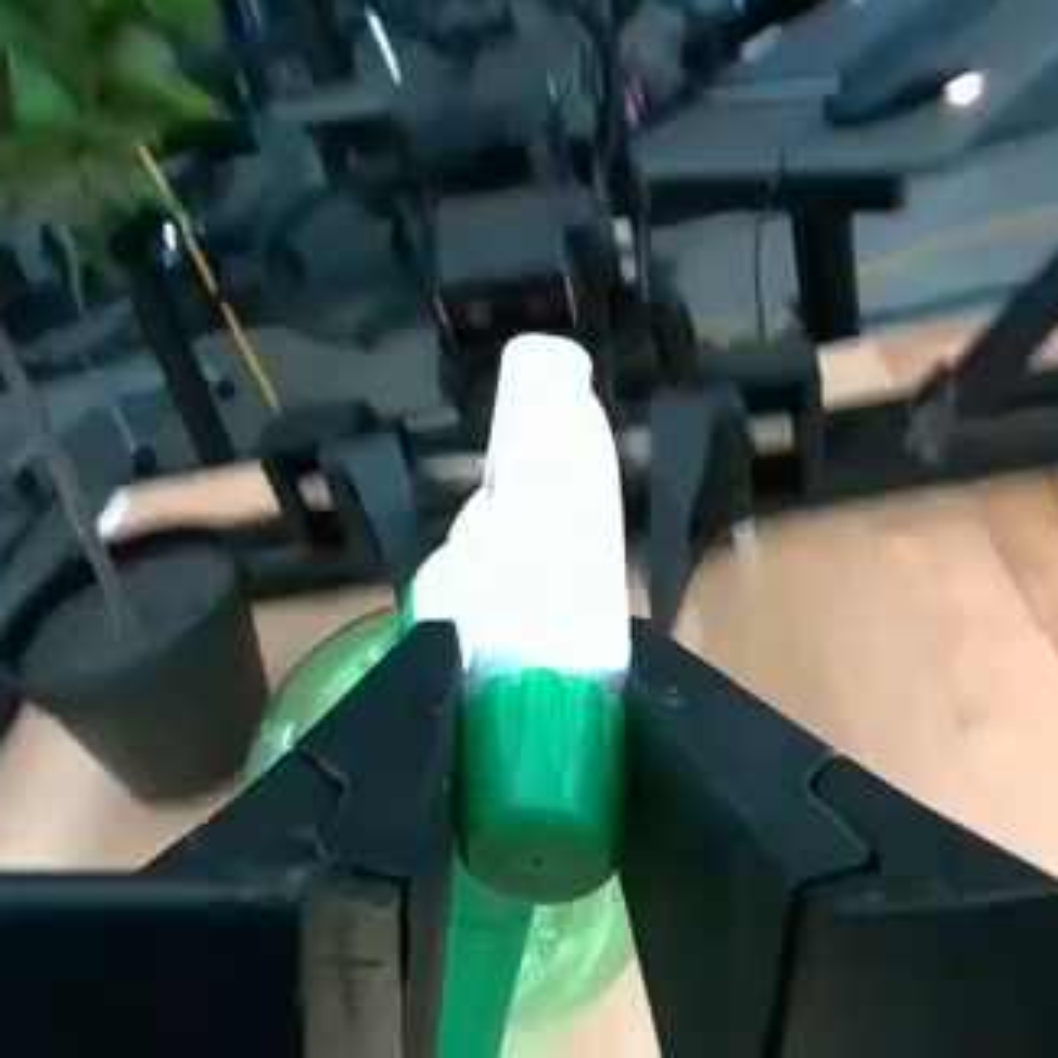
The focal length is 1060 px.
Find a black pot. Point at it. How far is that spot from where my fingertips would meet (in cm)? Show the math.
Where the fingertips would meet: at (523, 666), depth: about 11.0 cm
Black pot: at (151, 688), depth: about 45.4 cm
Forward = object depth - fingertip depth = 45.4 - 11.0 = 34.4 cm
Right of the fingertips: about -12.9 cm
Down from the fingertips: about 7.0 cm
Straight-line distance = sqrt(forward^2 + right^2 + down^2) = sqrt(34.4^2 + (-12.9)^2 + 7.0^2) = 37.4 cm
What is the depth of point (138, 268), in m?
2.16
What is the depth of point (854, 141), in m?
0.82
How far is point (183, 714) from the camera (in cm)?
46.9
